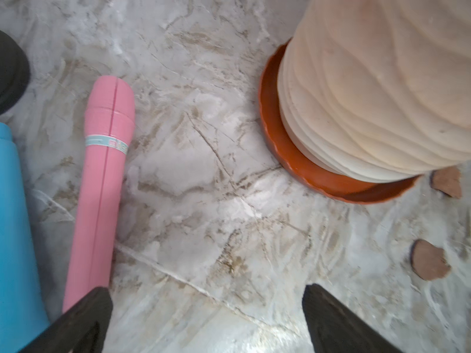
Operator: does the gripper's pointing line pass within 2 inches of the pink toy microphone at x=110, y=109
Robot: nope
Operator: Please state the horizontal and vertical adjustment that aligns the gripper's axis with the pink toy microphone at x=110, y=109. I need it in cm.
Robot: Move the gripper 9.0 centimeters left and 6.3 centimeters up.
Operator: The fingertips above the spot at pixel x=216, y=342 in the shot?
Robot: Yep.
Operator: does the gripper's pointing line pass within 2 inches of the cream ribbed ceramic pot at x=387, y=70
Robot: nope
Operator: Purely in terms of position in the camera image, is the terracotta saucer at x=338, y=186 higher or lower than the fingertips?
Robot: In the camera image, the terracotta saucer at x=338, y=186 appears higher than the fingertips.
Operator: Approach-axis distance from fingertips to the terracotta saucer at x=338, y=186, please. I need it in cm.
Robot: About 14.4 centimeters, forward only.
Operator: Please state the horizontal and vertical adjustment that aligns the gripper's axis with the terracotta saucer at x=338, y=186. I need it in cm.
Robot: In the gripper frame, pointing the fingers straight at the terracotta saucer at x=338, y=186 calls for a shift of 15.4 centimeters right and 2.0 centimeters down.
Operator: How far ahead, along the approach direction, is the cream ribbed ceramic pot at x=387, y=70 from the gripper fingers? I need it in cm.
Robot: Approx. 7.2 centimeters.
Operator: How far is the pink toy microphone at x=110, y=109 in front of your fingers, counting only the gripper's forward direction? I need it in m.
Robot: About 0.129 meters along the axis.
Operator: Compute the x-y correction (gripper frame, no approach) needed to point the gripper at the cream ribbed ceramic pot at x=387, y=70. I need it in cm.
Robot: It's 10.7 centimeters right and 9.1 centimeters up.
